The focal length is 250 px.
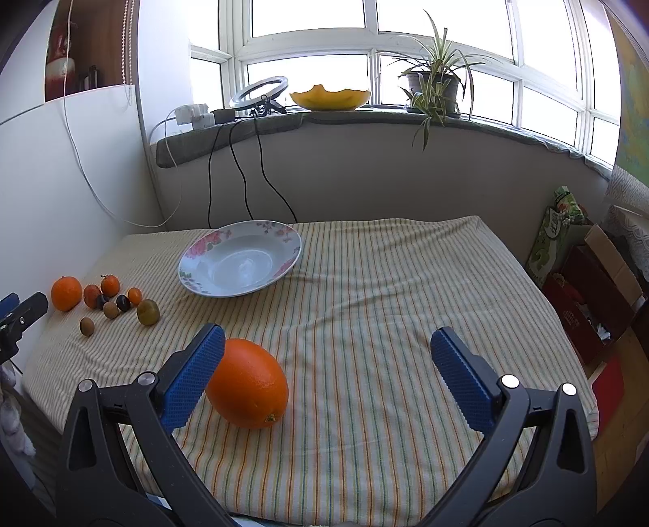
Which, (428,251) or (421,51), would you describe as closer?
(428,251)

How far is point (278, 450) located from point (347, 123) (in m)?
0.56

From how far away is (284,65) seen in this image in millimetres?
996

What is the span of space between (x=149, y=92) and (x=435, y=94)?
0.74 metres

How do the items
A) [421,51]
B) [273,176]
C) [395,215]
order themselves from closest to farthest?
[273,176] < [395,215] < [421,51]

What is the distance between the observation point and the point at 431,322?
24.4 cm

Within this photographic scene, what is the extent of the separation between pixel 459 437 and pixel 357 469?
0.276ft

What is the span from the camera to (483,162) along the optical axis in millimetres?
501

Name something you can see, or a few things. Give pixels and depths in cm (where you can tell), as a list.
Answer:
- large orange (248, 383): 14.2 cm
- potted plant (436, 86): 36.0 cm
- big mandarin (66, 293)
- yellow bowl (331, 97): 45.4 cm
- green plum (148, 311): 24.5 cm
- floral plate (240, 258): 35.8 cm

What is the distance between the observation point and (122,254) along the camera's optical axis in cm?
40.3

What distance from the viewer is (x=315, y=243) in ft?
1.27

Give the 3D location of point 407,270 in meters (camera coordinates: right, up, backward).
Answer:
(0.108, -0.019, -0.323)

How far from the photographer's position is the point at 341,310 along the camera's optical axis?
270mm

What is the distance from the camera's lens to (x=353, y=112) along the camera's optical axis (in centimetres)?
47.6

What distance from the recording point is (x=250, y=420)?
0.14 m

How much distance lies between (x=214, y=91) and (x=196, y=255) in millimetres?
1044

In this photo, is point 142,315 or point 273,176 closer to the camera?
point 142,315

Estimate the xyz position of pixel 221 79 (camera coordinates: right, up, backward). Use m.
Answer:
(-0.531, 0.896, -0.947)
